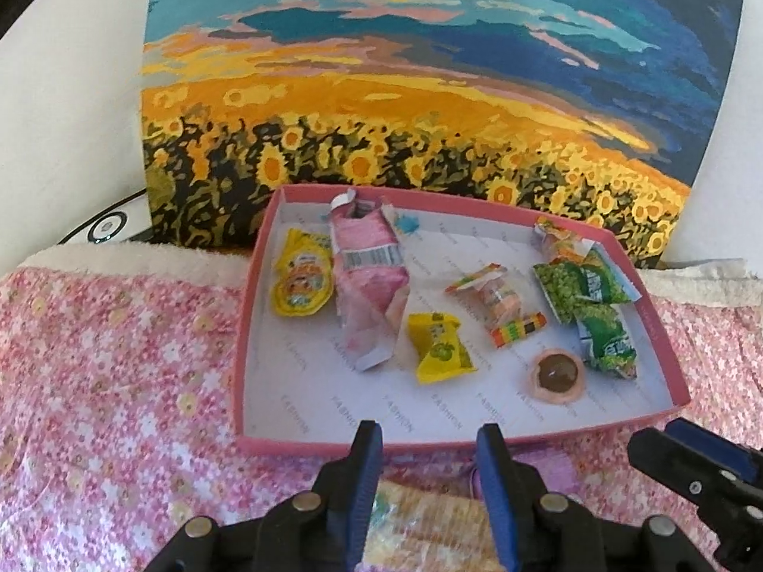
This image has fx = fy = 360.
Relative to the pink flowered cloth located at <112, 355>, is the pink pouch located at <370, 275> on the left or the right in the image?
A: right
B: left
A
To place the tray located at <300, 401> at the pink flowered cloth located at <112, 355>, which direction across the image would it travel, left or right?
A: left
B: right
A
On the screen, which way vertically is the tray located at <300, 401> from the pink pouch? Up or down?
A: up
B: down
B
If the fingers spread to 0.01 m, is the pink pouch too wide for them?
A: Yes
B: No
A
